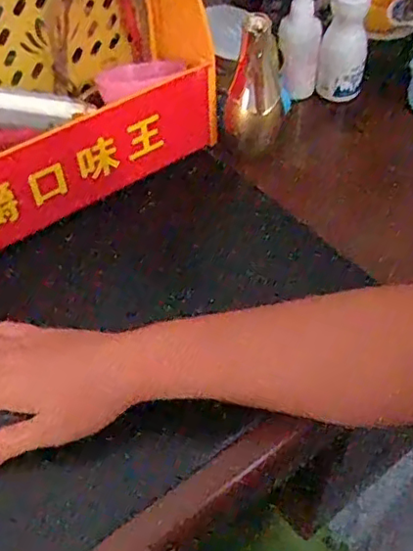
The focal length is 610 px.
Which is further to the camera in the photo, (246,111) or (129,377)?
(246,111)

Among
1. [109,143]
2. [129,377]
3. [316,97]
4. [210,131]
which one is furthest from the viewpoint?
[316,97]

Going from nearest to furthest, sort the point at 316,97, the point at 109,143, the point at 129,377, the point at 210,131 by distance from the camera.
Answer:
1. the point at 129,377
2. the point at 109,143
3. the point at 210,131
4. the point at 316,97

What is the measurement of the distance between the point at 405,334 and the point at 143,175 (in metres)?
0.300

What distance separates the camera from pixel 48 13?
21.92 inches

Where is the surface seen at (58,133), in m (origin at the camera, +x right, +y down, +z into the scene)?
(-0.124, -0.118, 0.530)

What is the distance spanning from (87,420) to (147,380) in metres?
0.050

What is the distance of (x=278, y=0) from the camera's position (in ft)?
2.068

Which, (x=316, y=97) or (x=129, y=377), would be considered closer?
(x=129, y=377)

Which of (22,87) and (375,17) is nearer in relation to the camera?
(22,87)

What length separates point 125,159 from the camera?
0.584m

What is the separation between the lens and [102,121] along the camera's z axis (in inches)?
21.61

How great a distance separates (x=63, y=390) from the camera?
0.419 metres

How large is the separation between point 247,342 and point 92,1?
35.4 centimetres

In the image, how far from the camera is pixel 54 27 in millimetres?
567

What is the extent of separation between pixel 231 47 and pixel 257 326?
35.0 cm

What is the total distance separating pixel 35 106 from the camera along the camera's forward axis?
56.8 cm

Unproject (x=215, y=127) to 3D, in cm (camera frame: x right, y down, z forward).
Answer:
(1.0, -14.6, 62.1)

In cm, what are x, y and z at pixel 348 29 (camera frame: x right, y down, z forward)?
(14.9, -25.3, 65.0)

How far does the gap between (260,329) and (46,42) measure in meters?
0.334

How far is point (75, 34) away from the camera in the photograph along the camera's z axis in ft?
1.903

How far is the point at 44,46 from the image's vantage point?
57.5 centimetres

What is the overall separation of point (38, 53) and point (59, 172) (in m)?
0.114
